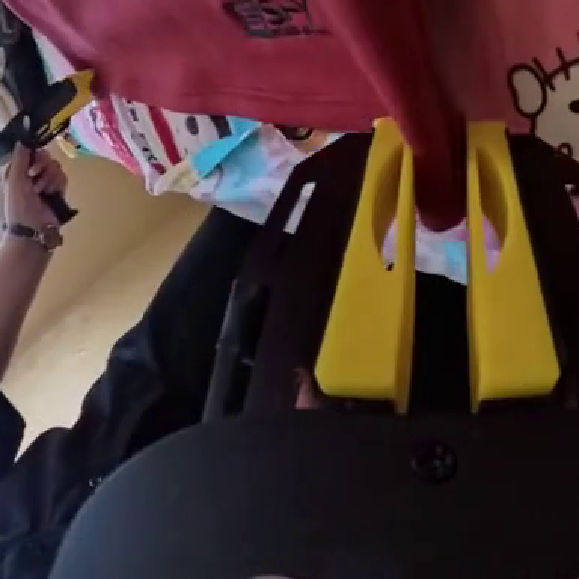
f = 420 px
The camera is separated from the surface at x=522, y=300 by 0.07m.
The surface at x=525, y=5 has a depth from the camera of 0.08m.
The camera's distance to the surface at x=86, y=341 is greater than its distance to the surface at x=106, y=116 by 0.93m.
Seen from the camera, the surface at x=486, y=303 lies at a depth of 0.07m.
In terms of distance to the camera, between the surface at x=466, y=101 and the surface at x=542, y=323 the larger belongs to the surface at x=466, y=101.
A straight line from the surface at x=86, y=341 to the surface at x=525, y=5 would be 1.50m long.
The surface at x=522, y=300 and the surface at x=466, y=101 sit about 0.09m from each other.
